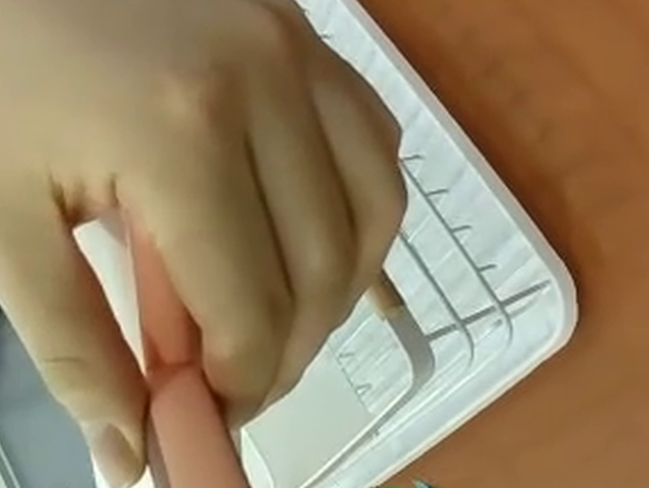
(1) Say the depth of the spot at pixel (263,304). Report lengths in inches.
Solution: 7 inches
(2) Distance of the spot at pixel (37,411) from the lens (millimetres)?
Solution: 4204 millimetres
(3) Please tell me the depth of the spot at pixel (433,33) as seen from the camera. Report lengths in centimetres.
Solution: 49 centimetres
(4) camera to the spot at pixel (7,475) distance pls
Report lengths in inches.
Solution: 197 inches
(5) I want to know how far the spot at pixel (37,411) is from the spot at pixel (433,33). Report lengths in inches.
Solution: 164 inches
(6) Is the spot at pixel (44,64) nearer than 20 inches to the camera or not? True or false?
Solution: true
